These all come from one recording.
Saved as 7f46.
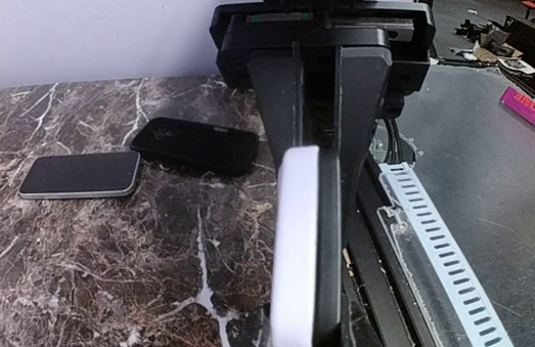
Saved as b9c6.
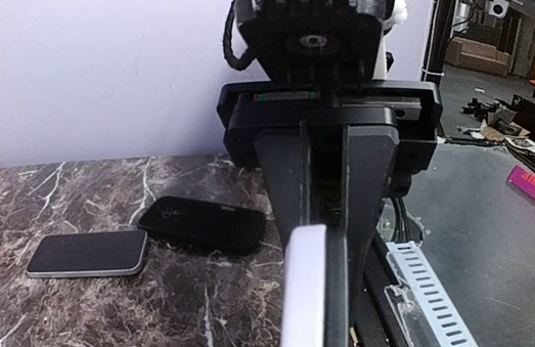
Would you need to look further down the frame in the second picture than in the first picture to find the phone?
Yes.
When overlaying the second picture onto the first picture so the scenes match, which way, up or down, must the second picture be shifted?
Up.
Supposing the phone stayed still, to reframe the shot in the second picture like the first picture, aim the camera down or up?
Down.
